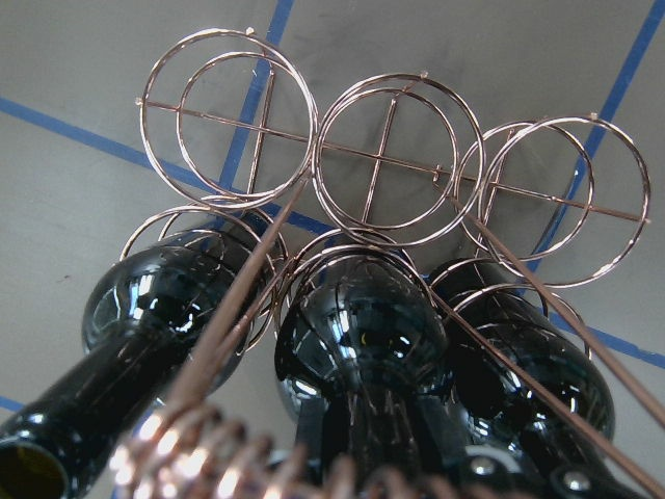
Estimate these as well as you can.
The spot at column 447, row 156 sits 345 millimeters from the camera.
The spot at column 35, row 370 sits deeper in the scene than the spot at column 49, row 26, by 60 millimeters.
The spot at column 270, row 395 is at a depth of 392 millimeters.
